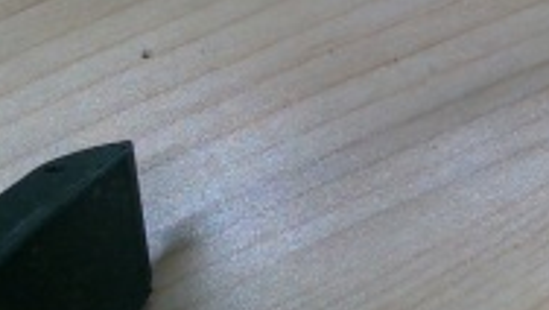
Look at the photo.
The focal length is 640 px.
Input: Is the surface at (147, 285) less than 5cm from the camera? True or false?
Output: false
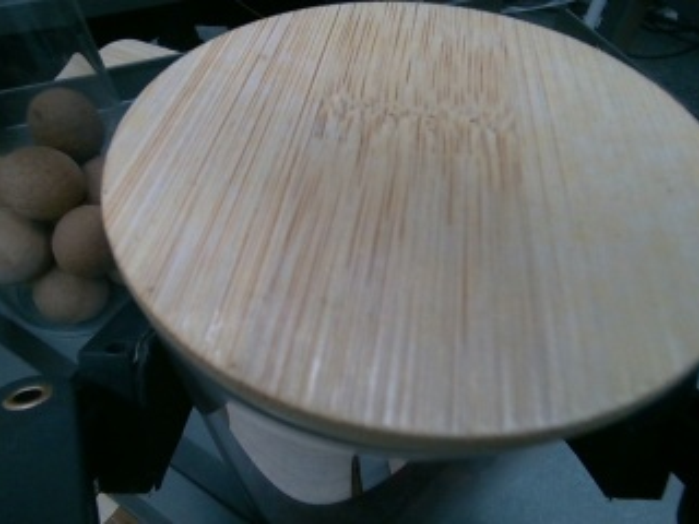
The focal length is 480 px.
Input: Is the surface at (27, 271) less than 30cm from the camera? True or false?
Output: true
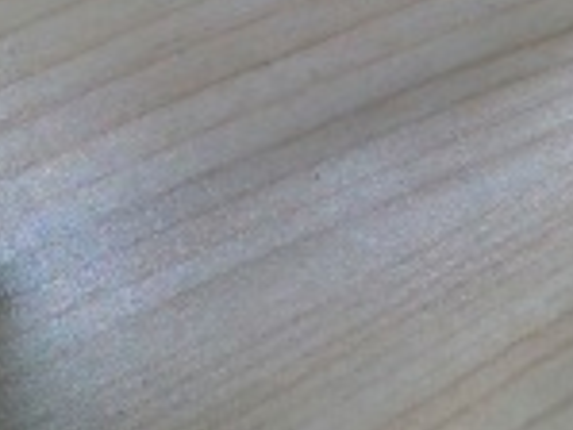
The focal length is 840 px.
Input: Is the surface at (348, 324) less than 20cm from the camera? True or false?
Output: true
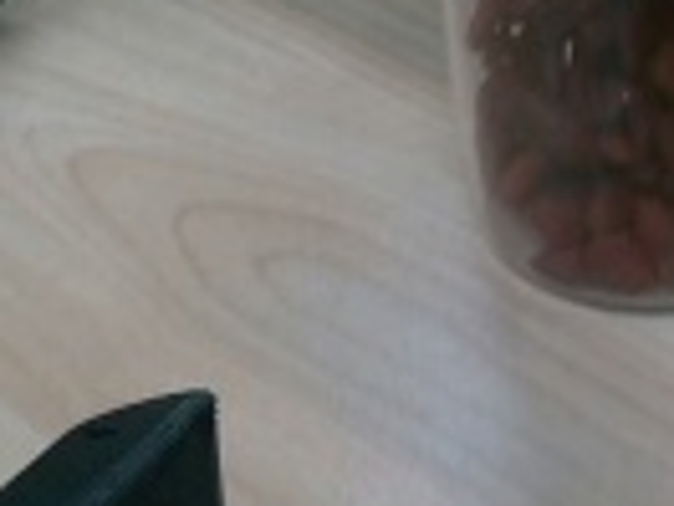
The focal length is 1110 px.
Input: Is the surface at (99, 247) less than 30cm from the camera? True or false?
Output: true
